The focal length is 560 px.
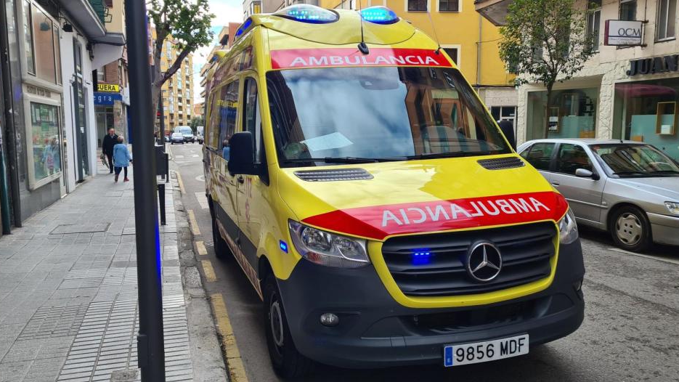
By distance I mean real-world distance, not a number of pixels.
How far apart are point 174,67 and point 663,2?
47.0 feet

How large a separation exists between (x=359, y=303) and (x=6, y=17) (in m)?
8.95

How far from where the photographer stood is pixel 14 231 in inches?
359

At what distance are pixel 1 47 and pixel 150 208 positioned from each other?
8081mm

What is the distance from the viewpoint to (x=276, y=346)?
3.98 m

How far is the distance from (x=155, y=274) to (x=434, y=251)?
5.03ft

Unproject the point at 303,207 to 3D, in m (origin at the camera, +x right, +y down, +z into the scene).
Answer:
(-0.22, 0.10, 3.45)

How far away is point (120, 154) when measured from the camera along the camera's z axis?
58.6 ft

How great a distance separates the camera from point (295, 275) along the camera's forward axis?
11.2ft

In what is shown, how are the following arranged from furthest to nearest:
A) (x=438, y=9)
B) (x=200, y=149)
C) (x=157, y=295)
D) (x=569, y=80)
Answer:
(x=200, y=149) → (x=438, y=9) → (x=569, y=80) → (x=157, y=295)

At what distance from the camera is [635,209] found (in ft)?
26.0

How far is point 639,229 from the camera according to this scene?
7836mm

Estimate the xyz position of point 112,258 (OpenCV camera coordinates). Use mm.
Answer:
(-2982, 893, 7358)

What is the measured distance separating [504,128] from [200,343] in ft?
10.4

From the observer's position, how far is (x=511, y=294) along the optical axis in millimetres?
3359

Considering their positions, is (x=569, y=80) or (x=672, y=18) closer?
(x=672, y=18)

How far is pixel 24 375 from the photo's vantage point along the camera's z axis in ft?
12.6

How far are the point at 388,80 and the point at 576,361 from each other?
2567 mm

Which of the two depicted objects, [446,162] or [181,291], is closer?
[446,162]

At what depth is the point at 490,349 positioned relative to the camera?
3.31 metres

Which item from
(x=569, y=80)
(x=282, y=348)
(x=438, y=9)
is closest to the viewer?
(x=282, y=348)

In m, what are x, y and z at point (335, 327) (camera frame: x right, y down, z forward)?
(-0.02, 0.80, 3.29)

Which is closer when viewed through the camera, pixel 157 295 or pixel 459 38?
pixel 157 295
